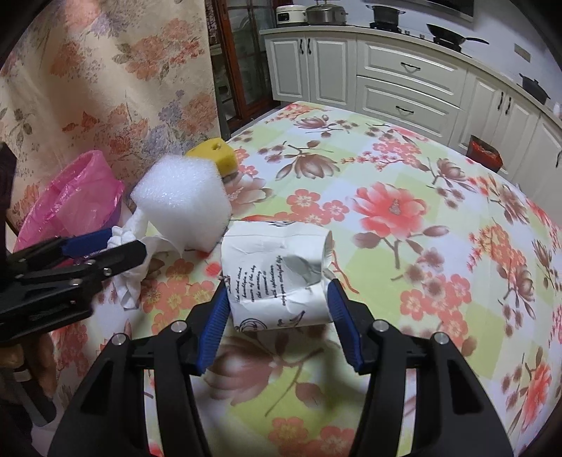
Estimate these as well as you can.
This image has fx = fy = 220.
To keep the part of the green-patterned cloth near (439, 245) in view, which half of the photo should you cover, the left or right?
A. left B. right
A
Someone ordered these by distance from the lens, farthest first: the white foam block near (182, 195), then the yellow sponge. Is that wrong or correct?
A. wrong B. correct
A
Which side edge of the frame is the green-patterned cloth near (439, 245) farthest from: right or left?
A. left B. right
A
